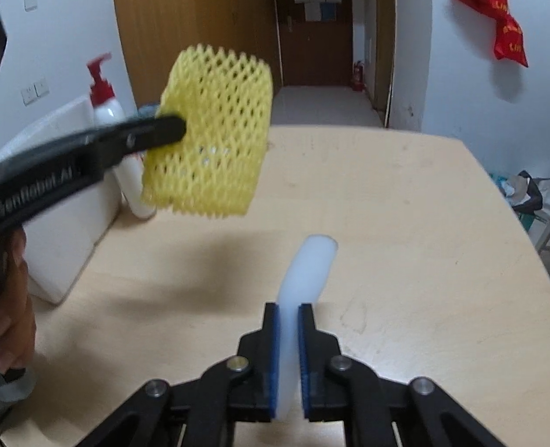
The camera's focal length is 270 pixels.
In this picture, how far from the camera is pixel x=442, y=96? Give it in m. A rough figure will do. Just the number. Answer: 1.1
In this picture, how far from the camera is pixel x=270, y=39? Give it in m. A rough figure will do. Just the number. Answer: 2.8
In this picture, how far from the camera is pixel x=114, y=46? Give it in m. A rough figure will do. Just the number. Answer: 1.2
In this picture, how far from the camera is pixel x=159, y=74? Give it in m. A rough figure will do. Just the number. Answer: 1.4
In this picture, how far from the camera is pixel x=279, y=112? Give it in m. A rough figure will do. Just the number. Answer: 2.8
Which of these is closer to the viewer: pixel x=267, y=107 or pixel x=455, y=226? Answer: pixel x=267, y=107
